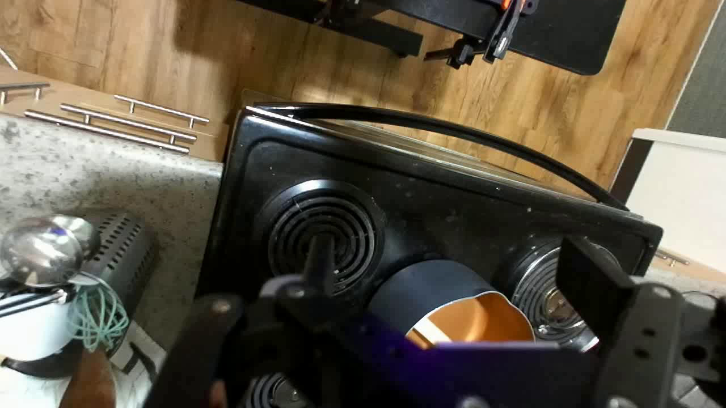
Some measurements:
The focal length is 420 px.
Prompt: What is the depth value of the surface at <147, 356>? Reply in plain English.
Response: The surface at <147, 356> sits 0.59 m from the camera.

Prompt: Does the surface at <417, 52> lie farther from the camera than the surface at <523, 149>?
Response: yes

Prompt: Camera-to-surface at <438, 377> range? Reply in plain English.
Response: In this image, the depth of the surface at <438, 377> is roughly 0.08 m.

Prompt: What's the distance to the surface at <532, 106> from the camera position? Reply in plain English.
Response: The camera is separated from the surface at <532, 106> by 1.70 m.

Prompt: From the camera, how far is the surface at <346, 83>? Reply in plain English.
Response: Measured from the camera, the surface at <346, 83> is 1.47 m away.

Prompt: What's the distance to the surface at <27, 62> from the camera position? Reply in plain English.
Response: In camera coordinates, the surface at <27, 62> has a depth of 1.20 m.

